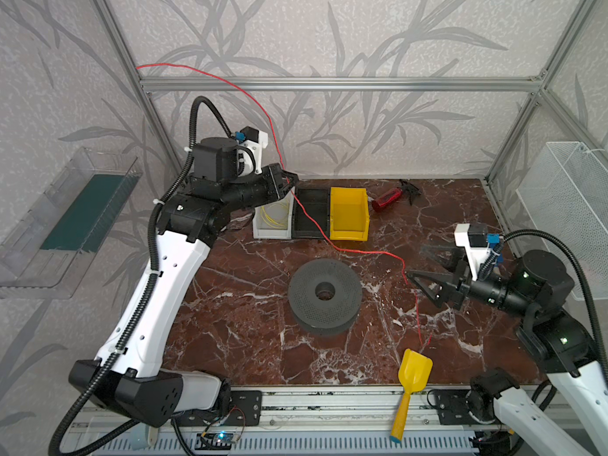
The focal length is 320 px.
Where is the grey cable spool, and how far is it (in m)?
(310, 312), 0.837 m
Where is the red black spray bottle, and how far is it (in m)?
(384, 198), 1.126 m
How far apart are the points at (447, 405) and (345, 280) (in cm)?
37.3
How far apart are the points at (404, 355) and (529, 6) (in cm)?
94.7
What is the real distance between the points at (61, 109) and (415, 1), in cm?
87.0
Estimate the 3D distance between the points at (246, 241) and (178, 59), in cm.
57.5
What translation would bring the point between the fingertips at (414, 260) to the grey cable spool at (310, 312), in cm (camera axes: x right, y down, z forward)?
-20.8, 17.3, 22.2
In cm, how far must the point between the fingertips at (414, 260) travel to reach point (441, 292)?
8.1
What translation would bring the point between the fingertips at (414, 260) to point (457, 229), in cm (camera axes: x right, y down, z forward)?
4.8, -6.5, -8.1
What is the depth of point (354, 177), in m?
1.255
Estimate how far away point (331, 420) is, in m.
0.744
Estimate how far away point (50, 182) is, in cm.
67.4
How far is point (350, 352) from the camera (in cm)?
83.7
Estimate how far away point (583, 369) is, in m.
0.450
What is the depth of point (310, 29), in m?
0.868
